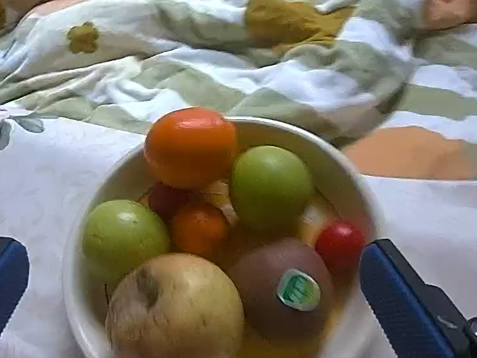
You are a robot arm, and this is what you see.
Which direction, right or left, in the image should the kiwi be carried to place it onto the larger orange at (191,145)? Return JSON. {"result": "left"}
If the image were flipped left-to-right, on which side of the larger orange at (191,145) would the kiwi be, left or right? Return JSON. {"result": "left"}
